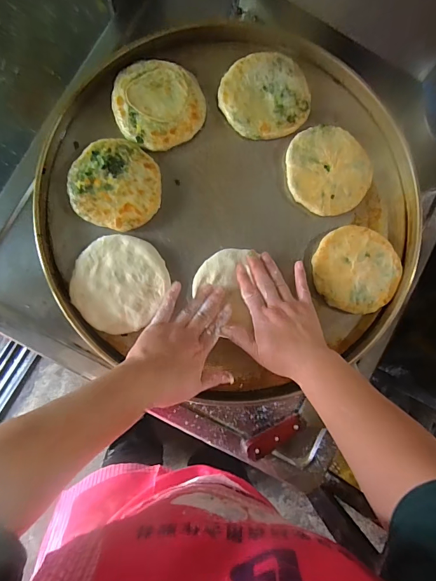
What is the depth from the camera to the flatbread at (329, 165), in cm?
53.0
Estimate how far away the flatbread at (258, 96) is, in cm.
53.1
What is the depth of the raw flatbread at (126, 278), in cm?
49.4
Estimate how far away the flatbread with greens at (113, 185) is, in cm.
49.8
